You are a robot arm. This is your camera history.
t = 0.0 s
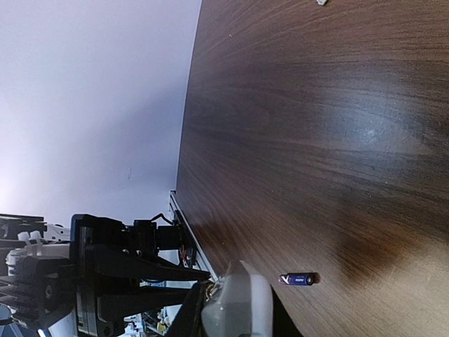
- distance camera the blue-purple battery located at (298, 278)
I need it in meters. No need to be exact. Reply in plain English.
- 0.19 metres or so.
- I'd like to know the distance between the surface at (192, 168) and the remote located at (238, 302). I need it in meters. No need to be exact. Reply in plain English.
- Just about 0.49 metres.
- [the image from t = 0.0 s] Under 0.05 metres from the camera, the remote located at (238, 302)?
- No.
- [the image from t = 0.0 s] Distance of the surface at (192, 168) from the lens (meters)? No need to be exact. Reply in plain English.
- Approximately 0.55 metres.
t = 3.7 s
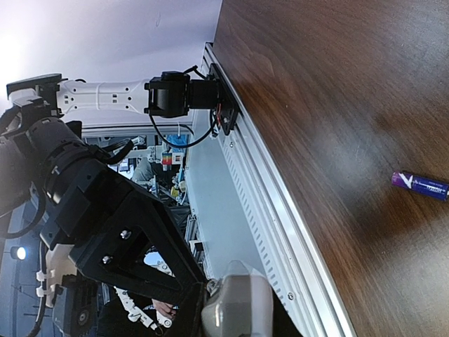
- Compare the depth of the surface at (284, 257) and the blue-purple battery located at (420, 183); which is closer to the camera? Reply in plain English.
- the blue-purple battery located at (420, 183)
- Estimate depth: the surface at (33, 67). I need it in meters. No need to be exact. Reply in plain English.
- I'd estimate 0.47 metres.
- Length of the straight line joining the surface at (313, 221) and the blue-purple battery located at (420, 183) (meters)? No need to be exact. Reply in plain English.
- Roughly 0.13 metres in a straight line.
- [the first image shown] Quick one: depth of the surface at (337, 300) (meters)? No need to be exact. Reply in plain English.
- Roughly 0.16 metres from the viewpoint.
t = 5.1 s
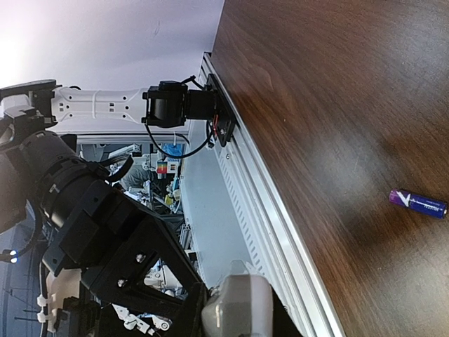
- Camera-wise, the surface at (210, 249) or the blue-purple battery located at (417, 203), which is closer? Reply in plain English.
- The blue-purple battery located at (417, 203) is nearer.
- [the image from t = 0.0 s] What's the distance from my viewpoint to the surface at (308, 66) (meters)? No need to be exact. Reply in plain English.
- About 0.20 metres from the camera.
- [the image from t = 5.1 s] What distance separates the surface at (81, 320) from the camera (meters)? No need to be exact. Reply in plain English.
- Somewhere near 0.12 metres.
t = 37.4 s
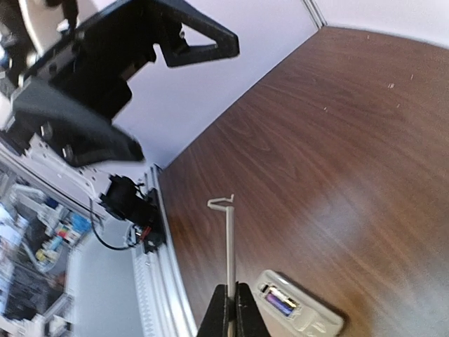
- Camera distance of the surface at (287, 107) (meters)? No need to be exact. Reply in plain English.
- 0.50 metres or so.
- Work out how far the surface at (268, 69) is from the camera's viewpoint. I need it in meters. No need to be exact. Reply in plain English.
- Estimated at 0.68 metres.
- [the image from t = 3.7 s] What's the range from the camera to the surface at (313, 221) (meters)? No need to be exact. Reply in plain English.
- Estimated at 0.23 metres.
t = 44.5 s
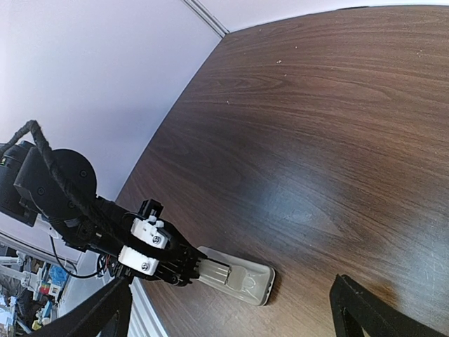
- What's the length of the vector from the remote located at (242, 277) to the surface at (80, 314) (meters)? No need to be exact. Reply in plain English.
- Around 0.22 metres, point to point.
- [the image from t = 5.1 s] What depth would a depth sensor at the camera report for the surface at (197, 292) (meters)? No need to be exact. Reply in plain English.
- It's roughly 0.08 metres from the lens.
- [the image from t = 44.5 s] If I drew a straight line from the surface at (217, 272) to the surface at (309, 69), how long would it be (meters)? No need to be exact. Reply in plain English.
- 0.36 metres or so.
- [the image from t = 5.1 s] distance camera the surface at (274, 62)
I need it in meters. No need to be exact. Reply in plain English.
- The camera is 0.29 metres from the surface at (274, 62).
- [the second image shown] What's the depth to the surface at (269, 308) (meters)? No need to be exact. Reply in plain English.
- Close to 0.06 metres.
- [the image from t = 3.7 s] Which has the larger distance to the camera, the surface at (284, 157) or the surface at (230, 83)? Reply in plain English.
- I'd go with the surface at (230, 83).
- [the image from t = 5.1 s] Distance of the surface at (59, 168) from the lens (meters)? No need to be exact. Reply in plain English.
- 0.14 metres, roughly.
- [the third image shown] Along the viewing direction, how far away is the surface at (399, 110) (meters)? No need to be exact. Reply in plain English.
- That's 0.13 metres.
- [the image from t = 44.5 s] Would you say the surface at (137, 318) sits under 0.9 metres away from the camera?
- Yes.
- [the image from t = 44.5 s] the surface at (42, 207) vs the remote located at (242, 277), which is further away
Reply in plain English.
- The remote located at (242, 277), I'd say.
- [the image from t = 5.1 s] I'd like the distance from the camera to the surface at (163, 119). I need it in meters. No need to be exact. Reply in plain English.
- Roughly 0.42 metres.
